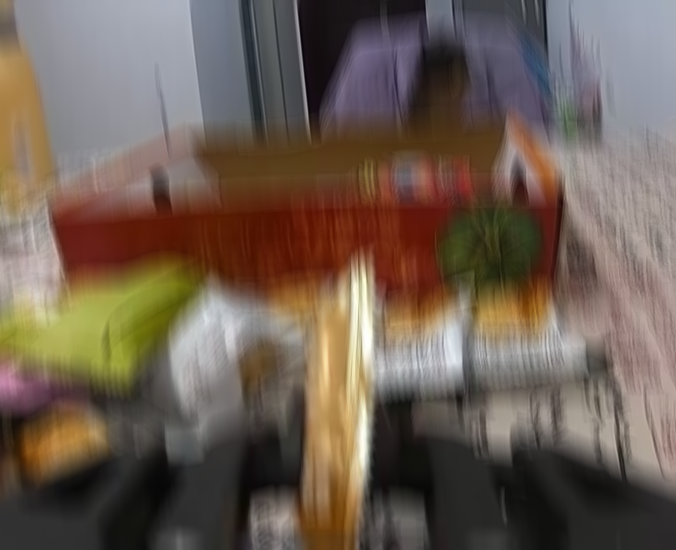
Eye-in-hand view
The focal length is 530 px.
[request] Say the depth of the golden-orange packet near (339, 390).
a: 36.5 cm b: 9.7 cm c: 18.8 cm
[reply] b
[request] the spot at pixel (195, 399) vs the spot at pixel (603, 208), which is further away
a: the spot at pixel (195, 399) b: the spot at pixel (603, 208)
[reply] b
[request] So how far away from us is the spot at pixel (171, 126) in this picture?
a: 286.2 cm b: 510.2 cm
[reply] a
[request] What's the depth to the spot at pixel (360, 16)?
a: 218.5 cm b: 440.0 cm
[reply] b
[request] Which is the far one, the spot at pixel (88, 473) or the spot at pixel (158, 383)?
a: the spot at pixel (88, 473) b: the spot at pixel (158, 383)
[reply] b
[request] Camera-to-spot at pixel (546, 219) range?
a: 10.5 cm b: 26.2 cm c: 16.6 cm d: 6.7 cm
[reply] b
